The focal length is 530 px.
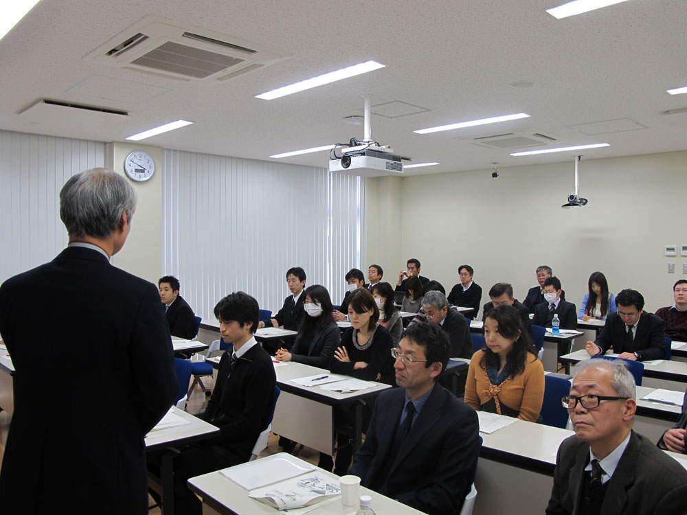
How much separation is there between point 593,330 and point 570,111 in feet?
9.39

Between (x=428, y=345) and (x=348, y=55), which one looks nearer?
(x=428, y=345)

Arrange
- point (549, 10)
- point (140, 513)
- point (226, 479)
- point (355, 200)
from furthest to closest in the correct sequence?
point (355, 200), point (549, 10), point (226, 479), point (140, 513)

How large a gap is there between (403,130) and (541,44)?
8.58 ft

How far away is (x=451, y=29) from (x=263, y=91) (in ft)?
5.96

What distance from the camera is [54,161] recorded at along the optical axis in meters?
6.51

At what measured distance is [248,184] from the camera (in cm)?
829

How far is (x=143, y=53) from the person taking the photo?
134 inches

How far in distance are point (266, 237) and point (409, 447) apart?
6707mm

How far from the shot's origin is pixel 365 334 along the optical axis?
404 centimetres

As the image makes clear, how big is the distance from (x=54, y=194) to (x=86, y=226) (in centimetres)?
596

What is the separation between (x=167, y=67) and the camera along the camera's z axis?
3.64 meters

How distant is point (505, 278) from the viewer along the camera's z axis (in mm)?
9172

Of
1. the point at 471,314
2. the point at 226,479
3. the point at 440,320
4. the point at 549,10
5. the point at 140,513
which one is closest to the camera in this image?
the point at 140,513

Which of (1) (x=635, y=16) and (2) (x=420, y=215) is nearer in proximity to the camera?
(1) (x=635, y=16)

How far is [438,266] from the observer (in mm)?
10023

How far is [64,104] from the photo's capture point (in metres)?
4.91

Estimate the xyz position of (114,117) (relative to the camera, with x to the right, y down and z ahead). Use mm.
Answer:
(-2311, -1410, 5332)

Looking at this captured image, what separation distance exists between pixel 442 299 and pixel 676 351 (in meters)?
2.20

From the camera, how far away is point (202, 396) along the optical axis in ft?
19.4

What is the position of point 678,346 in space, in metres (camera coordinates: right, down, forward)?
(3.10, 0.82, 4.90)

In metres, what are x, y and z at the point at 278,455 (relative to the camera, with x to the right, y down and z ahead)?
(-0.28, 0.87, 2.32)

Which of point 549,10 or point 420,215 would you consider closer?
point 549,10
